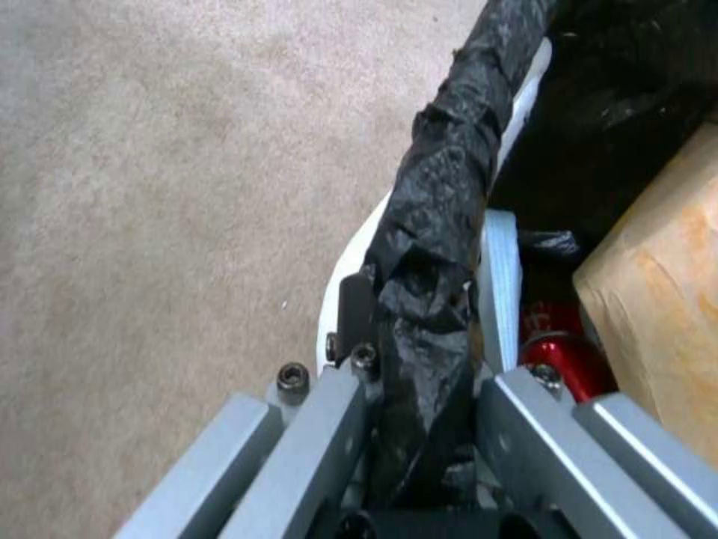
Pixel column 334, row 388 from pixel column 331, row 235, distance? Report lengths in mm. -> 473
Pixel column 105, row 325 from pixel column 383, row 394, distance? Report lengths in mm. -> 435
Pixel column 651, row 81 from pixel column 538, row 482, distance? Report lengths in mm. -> 147
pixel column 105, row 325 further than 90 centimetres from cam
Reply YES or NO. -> NO
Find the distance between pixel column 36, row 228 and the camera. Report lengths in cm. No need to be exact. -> 43
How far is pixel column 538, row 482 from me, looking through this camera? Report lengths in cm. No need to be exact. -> 8
